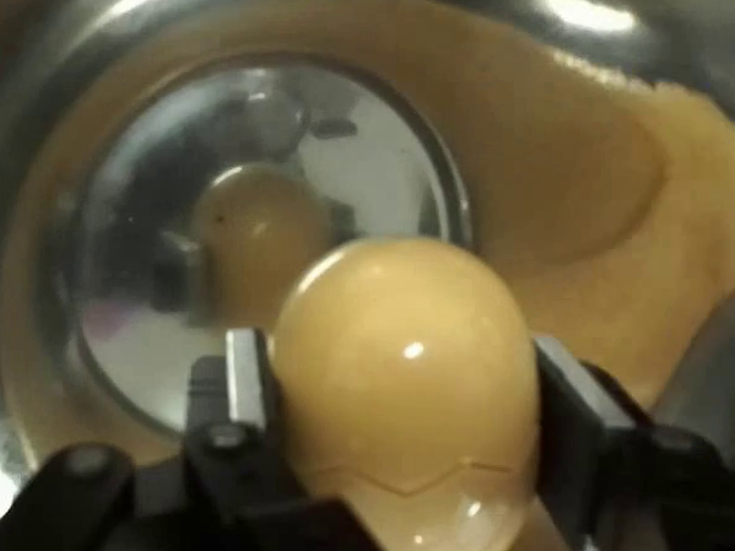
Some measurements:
From the viewpoint of this photo, the spot at (172, 482) is 121 mm away.
Relative to the camera, the yellowish-tan egg near (416, 385) sits at a depth of 140 mm.
In this image, the depth of the spot at (515, 383) is roughly 148 mm.
Comparing the spot at (372, 277) and the spot at (220, 516), the smaller distance from the camera belongs to the spot at (220, 516).
The distance between the lens and the spot at (612, 441) is 138 mm.
